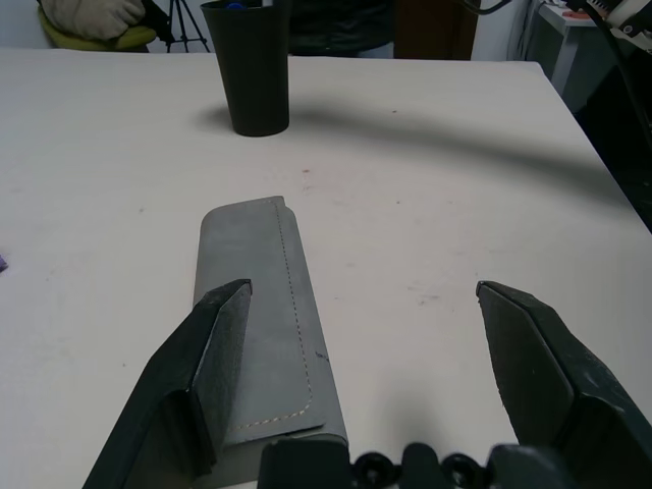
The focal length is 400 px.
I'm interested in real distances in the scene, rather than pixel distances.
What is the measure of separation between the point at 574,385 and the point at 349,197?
9.47 inches

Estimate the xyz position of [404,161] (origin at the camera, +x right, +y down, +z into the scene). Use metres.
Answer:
(0.070, -0.074, 0.349)

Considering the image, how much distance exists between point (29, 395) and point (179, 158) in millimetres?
245

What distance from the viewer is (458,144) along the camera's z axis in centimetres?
37.3

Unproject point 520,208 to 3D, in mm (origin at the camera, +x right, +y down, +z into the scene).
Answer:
(140, -27, 284)

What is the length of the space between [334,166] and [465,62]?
0.39m

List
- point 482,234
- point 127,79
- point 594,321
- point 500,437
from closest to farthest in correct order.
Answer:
point 500,437 → point 594,321 → point 482,234 → point 127,79

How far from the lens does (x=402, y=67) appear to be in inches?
23.66

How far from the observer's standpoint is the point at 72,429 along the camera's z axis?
0.17 metres

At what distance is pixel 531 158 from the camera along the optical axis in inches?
13.55

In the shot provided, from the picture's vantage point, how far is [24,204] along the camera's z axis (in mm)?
316

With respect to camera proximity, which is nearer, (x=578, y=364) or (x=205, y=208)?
(x=578, y=364)

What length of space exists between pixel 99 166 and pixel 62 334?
0.21m

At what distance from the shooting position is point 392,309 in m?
0.21

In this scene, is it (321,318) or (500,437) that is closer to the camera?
(500,437)

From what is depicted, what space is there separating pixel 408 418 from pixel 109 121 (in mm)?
461

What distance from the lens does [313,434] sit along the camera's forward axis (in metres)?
0.14

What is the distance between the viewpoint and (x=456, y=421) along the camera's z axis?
0.530ft

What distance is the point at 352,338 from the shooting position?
0.20 m

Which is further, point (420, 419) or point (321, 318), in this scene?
point (321, 318)

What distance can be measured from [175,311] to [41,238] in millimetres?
138

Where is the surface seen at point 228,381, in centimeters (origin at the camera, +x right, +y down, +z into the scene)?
(-2.3, 3.2, 9.4)

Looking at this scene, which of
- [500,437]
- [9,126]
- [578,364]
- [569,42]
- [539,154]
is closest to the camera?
[578,364]
